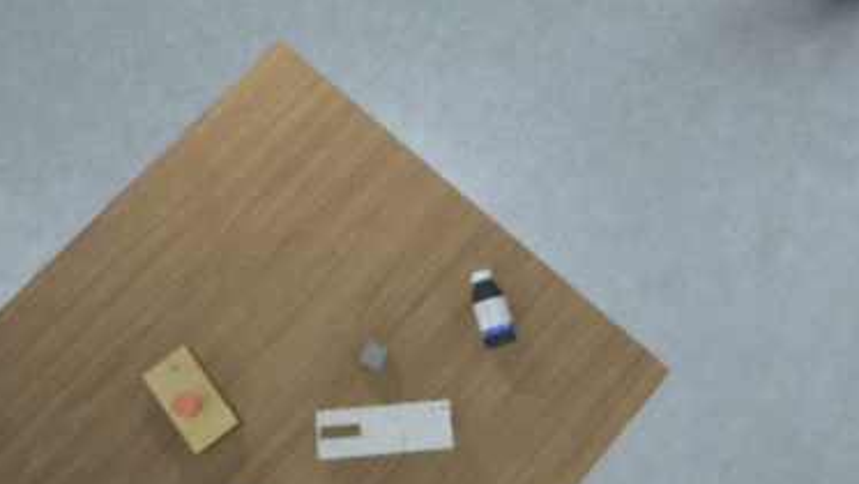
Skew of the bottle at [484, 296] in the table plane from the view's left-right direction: 75°
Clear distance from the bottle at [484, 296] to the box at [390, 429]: 92mm
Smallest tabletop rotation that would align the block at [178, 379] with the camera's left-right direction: 52°
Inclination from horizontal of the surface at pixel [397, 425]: 0°
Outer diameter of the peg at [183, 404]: 36mm
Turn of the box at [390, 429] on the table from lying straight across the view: 4°
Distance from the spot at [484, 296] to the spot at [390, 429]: 232mm
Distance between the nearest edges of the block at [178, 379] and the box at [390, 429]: 114mm
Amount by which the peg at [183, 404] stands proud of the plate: 26mm
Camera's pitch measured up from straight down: 14°
